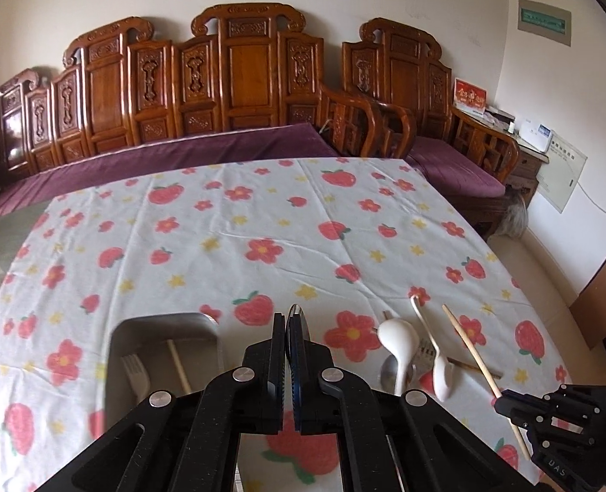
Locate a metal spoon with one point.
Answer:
(298,312)

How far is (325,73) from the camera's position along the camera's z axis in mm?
1122

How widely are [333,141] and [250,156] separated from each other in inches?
14.32

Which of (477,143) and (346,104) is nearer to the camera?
(346,104)

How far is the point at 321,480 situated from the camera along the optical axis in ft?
0.589

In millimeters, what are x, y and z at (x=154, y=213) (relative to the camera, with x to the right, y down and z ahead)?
(-282, -64, 452)

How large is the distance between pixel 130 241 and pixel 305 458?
0.420 m

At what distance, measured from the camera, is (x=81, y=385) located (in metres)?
0.204

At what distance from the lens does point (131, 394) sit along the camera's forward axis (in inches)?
8.44

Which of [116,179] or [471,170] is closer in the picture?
[116,179]

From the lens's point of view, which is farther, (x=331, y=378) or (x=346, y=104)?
(x=346, y=104)

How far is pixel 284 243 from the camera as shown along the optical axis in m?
0.417

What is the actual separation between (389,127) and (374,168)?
37.6 cm

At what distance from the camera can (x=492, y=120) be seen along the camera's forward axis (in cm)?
124.5

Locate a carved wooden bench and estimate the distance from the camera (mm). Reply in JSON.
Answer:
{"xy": [244, 82], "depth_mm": 1030}

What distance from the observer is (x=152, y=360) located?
250 mm

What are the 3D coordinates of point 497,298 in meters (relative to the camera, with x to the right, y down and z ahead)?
(0.335, 0.086, 0.362)

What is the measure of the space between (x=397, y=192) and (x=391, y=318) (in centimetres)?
33.8

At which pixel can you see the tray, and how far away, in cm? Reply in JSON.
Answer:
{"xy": [166, 318], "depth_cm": 24.6}

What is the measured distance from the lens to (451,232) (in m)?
0.482

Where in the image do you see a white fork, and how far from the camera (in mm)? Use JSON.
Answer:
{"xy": [136, 373], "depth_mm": 225}
